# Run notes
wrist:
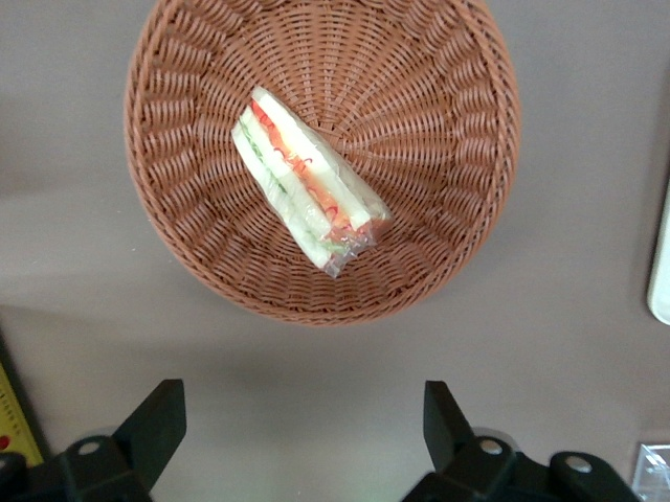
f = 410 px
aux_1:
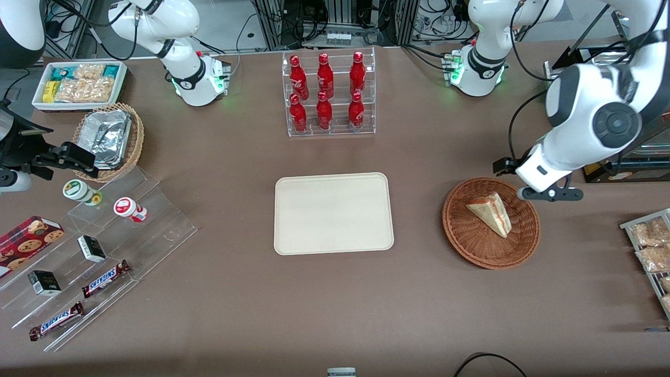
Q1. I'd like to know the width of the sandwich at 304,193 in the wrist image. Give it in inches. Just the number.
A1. 2.2

